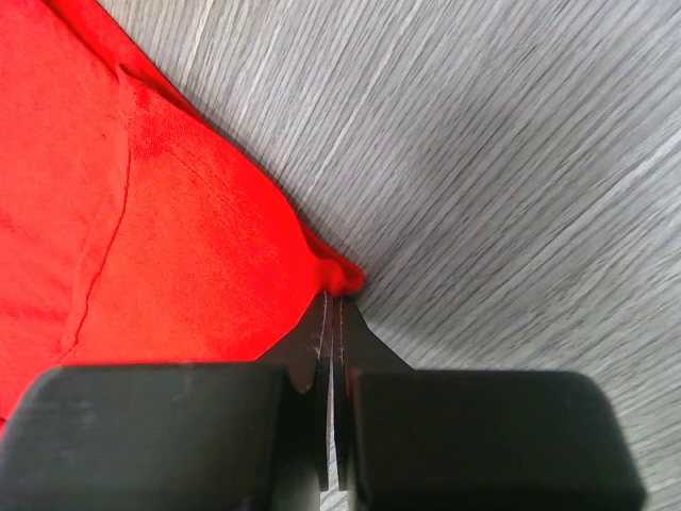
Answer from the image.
Is pixel column 565, row 51 less than 20 centimeters from the camera? Format: JSON
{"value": true}
Estimate the camera's range to pixel column 121, row 38. Report lengths in cm. Format: JSON
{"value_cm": 16.1}
what is distance of pixel column 232, row 451 to the camera
Report lengths in cm. Format: JSON
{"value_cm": 3.1}
